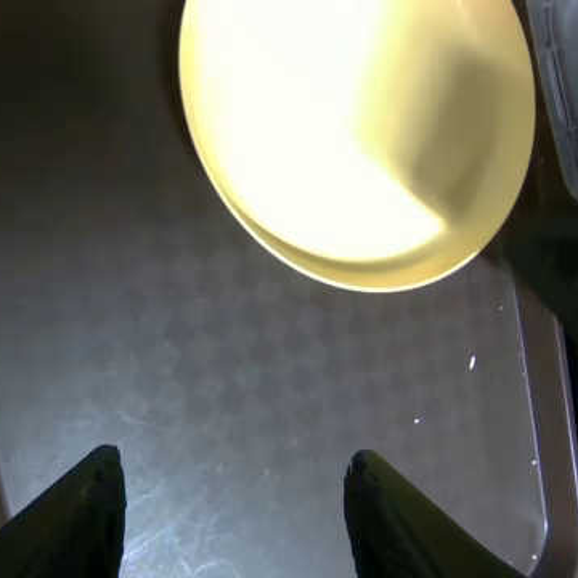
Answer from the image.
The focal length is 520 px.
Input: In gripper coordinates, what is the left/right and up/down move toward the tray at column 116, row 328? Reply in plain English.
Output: The gripper should go 50 millimeters left and 38 millimeters down.
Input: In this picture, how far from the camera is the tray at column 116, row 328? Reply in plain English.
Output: Somewhere near 218 millimeters.
